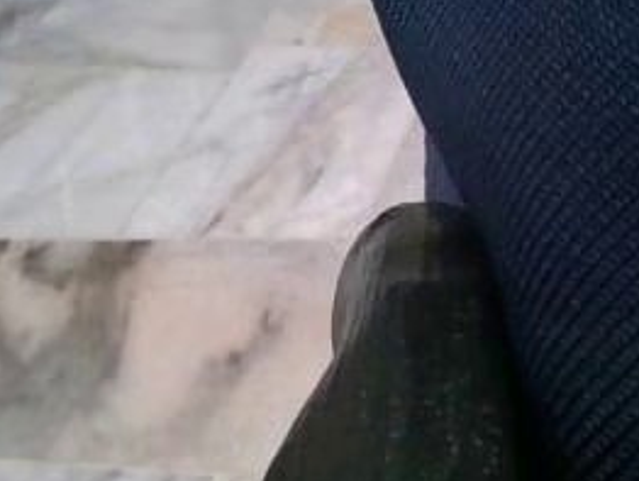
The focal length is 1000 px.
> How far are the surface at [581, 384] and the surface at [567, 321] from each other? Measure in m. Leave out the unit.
0.004
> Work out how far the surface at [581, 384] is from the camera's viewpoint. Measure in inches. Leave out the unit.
2.4
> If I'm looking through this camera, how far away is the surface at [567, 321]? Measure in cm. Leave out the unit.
6.2
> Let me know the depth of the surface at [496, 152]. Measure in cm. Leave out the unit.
6.8
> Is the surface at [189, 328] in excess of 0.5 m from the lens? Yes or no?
yes
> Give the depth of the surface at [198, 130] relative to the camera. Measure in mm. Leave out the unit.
1324
